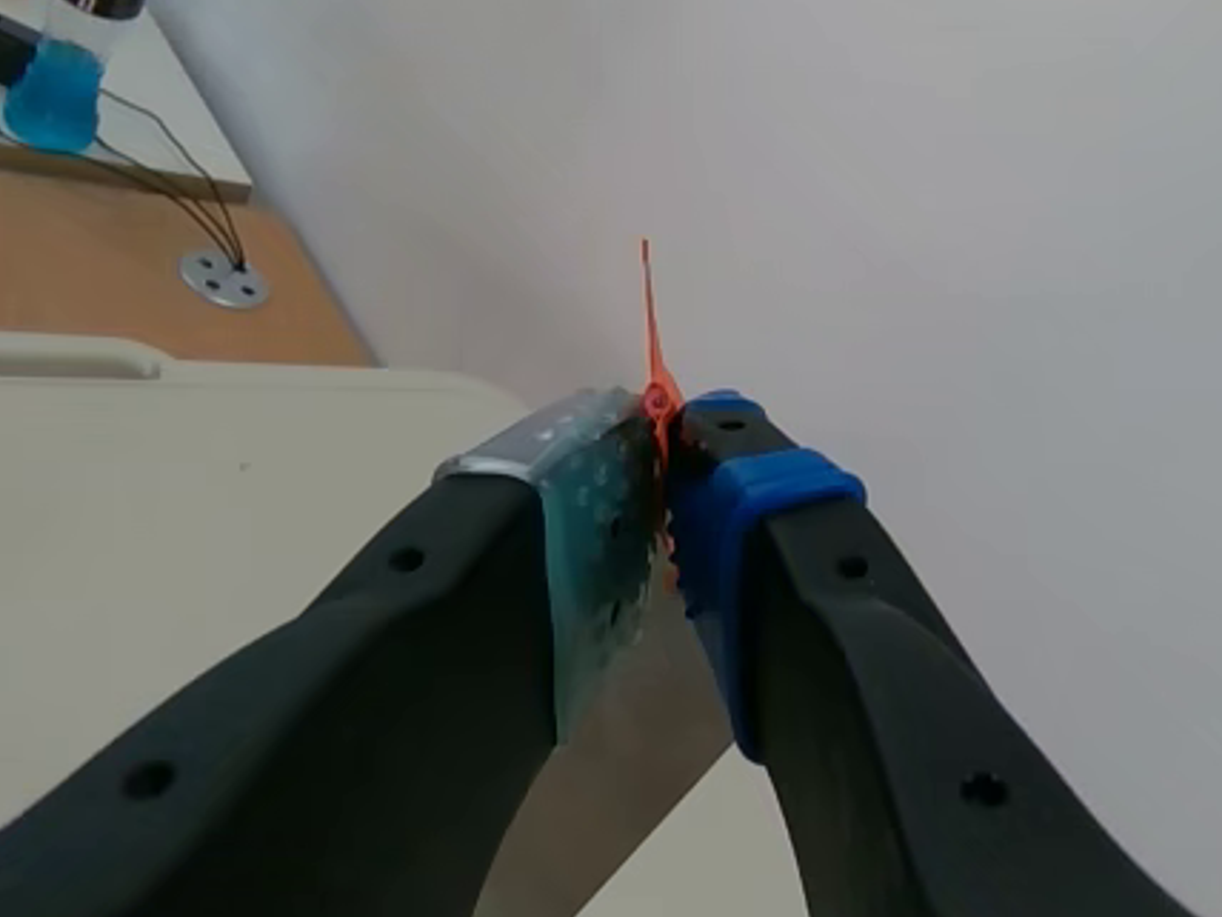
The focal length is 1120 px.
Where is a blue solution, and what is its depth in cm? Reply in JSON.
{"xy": [52, 104], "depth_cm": 93.0}
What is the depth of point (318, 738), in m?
0.070
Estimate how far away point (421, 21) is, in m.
0.942
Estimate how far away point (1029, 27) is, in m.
0.625
